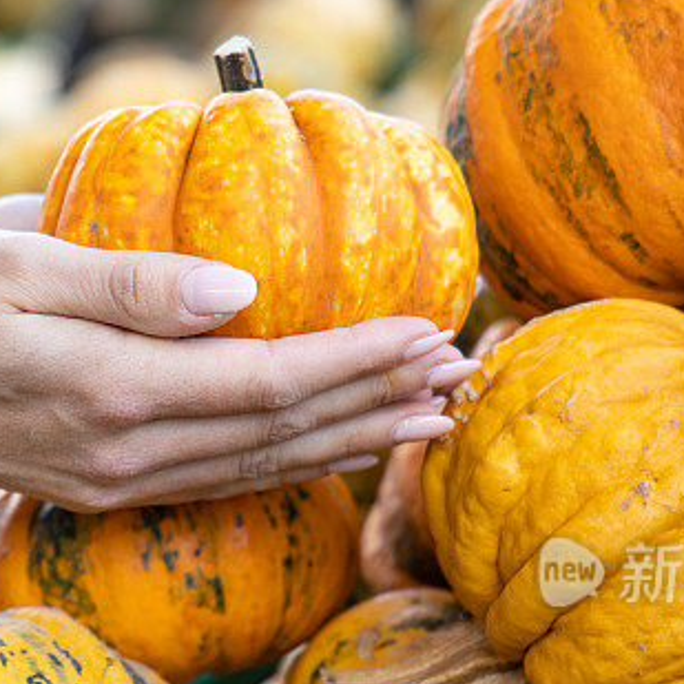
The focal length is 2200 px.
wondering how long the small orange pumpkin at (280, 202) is 13.5 cm
